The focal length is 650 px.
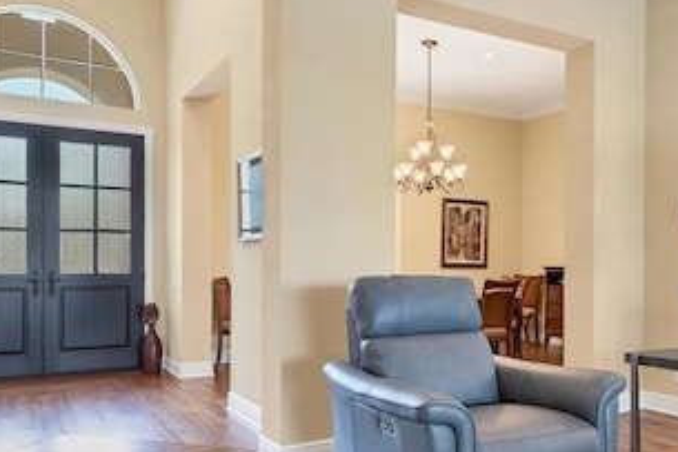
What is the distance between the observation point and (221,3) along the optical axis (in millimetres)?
5391

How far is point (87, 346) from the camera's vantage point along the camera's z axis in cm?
652

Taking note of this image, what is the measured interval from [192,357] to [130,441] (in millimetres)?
2341

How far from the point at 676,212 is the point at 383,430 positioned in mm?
3242

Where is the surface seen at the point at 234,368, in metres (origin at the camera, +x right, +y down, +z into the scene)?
(-0.76, 1.07, 4.81)

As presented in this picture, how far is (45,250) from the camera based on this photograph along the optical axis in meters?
6.45

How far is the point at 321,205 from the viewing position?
357 centimetres

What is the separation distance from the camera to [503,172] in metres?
9.57

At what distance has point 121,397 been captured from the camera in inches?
209

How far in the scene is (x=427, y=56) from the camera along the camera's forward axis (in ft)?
23.7

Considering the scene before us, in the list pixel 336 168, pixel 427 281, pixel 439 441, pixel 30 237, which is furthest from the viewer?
pixel 30 237

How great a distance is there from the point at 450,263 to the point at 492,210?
108cm

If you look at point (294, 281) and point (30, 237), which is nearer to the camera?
point (294, 281)

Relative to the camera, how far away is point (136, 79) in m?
6.92

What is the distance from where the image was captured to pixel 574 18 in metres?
4.55

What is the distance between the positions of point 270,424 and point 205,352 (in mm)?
2993

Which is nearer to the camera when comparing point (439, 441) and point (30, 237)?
point (439, 441)

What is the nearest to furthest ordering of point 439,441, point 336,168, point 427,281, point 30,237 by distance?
point 439,441 → point 427,281 → point 336,168 → point 30,237

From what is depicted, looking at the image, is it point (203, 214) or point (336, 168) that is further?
point (203, 214)

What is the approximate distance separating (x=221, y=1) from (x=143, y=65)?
1.90m

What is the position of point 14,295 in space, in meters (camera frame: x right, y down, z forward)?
(-3.01, 0.68, 6.29)

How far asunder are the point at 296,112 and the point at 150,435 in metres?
2.22

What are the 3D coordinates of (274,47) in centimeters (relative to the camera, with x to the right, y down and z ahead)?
(-33, -92, 363)
